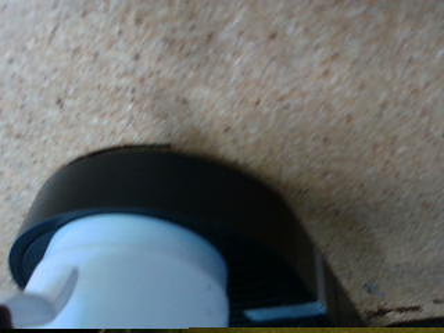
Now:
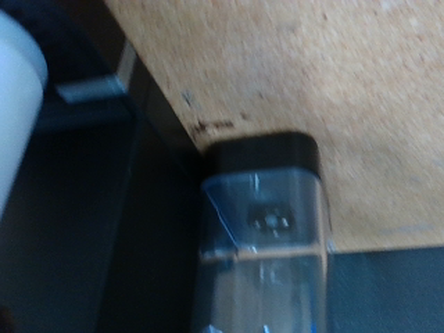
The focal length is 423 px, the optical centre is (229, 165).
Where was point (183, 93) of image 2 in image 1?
[366, 284]
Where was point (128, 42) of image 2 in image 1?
[314, 247]
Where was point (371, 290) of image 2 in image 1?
out of view
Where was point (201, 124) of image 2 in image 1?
[381, 309]
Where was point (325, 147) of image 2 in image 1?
out of view
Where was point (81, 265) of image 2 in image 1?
out of view
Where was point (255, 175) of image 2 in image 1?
out of view
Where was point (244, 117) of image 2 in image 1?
[437, 301]
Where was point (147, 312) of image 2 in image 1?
out of view
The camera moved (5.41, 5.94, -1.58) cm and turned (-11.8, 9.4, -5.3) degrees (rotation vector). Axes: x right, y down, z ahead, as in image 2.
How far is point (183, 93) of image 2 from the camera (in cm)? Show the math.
Same point in image 1: (366, 284)
Lens distortion: small
Corrected for the turn = (366, 284) rotated by (11.8, -9.4, 5.3) degrees = (282, 199)
Parallax in y = 199 − 93 = 106 px
Pixels from centre = 199 − 165 = 34 px
Depth = (focal length × move down − pixels from centre × move ahead) ÷ parallax = (423 × 5.94 − 34 × (-1.58)) ÷ 106 = (2512.62 − (-53.72)) ÷ 106 = 2566.34 ÷ 106 = 24.2 cm
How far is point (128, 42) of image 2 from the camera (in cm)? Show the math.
Same point in image 1: (314, 247)
Lens distortion: small
Corrected for the turn = (314, 247) rotated by (11.8, -9.4, 5.3) degrees = (239, 162)
Parallax in y = 162 − 42 = 120 px
Pixels from centre = 162 − 165 = -3 px
Depth = (focal length × move down − pixels from centre × move ahead) ÷ parallax = (423 × 5.94 − (-3) × (-1.58)) ÷ 120 = (2512.62 − 4.74) ÷ 120 = 2507.88 ÷ 120 = 20.9 cm
